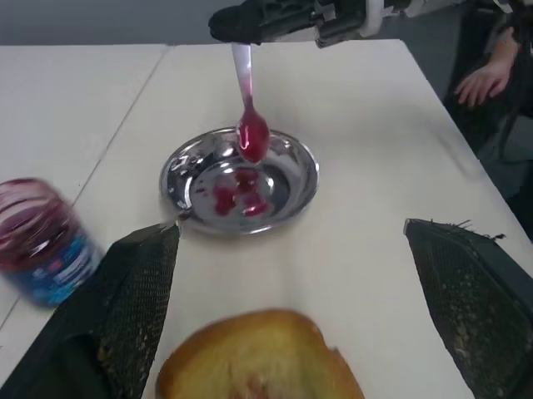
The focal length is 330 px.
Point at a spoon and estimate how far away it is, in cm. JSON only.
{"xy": [254, 133], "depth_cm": 26.6}
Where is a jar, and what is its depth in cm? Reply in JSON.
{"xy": [48, 255], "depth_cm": 20.2}
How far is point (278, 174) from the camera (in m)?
0.32
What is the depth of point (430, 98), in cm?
41.8
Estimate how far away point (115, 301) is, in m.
0.06
